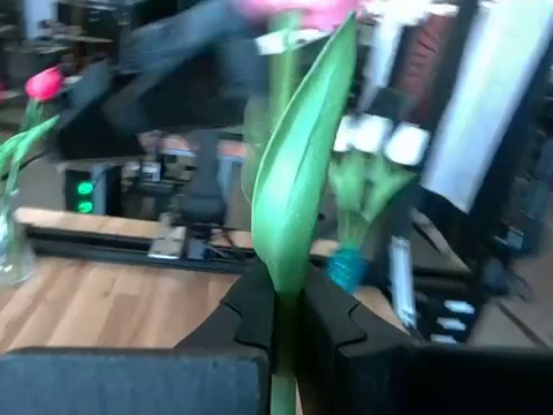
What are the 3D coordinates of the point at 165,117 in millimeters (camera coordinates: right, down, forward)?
(-62, -50, 202)

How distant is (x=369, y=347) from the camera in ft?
0.195

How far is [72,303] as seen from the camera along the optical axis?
21.31 inches

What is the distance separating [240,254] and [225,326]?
2.196 ft

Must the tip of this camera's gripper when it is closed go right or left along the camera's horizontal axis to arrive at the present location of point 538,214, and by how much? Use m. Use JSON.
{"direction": "right", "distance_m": 0.491}

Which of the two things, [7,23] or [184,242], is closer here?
[184,242]

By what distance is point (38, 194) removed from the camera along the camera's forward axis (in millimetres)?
2776

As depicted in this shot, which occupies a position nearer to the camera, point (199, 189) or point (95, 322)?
point (95, 322)

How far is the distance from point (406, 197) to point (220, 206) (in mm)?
329

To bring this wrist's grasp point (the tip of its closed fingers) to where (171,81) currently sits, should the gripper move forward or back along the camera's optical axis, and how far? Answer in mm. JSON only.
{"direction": "forward", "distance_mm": 87}

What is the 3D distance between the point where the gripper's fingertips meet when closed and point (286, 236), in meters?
0.027

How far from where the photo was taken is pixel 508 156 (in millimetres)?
2381

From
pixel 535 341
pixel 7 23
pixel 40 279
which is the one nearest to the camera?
pixel 40 279

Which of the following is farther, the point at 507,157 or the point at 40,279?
the point at 507,157

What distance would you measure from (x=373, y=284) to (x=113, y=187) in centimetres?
158.3

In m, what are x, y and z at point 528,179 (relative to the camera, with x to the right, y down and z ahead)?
(0.473, -0.053, 0.739)

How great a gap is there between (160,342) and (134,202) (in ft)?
7.202

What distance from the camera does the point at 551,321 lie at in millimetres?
2497

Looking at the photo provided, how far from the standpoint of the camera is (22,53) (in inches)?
179.51

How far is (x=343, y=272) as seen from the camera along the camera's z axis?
1.925 ft

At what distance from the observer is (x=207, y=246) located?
685 mm

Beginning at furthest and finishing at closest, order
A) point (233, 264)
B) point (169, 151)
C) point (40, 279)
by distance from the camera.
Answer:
point (169, 151) → point (233, 264) → point (40, 279)

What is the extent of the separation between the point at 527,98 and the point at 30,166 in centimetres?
382.9

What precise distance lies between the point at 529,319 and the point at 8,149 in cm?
290.2

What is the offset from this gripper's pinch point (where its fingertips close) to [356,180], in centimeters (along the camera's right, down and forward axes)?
(10.6, -5.7, 40.5)

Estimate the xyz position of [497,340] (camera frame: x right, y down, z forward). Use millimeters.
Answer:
(1247, 756, 2199)

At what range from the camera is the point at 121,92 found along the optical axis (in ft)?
0.672
